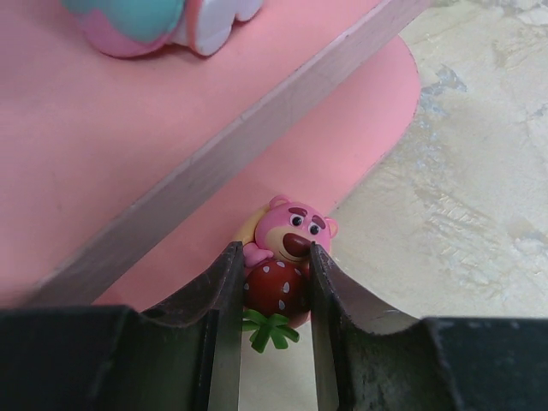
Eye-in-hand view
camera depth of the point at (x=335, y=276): 10.2 cm
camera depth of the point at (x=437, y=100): 29.8 cm
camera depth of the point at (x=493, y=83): 30.7 cm
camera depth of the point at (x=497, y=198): 26.4 cm
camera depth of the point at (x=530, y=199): 26.5 cm
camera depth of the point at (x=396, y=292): 23.6 cm
